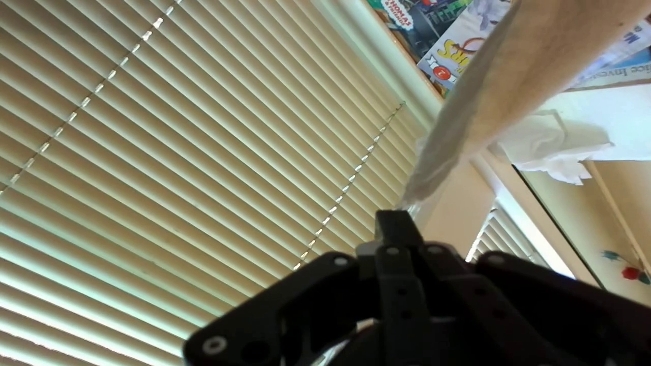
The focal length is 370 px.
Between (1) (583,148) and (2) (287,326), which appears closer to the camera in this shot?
(2) (287,326)

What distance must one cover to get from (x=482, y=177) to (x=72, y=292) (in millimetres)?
619

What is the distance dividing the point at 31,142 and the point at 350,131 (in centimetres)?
36.9

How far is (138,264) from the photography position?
0.412m

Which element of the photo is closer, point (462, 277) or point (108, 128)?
point (462, 277)

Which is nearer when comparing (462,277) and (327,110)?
(462,277)

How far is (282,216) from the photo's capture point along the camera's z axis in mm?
503

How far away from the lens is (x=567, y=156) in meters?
0.572

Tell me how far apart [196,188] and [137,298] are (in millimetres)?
137

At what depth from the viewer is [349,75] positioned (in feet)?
1.742

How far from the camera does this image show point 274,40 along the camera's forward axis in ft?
1.537

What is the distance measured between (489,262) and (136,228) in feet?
1.279

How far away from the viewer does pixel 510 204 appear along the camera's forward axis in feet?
2.297

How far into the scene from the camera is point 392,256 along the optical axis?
125mm

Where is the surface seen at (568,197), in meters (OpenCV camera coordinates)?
(0.555, 0.029, 0.862)

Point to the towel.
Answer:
[487,102]

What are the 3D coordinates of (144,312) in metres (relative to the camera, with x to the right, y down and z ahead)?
(-0.207, 0.143, 0.421)

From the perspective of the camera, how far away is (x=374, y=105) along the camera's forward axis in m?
0.562
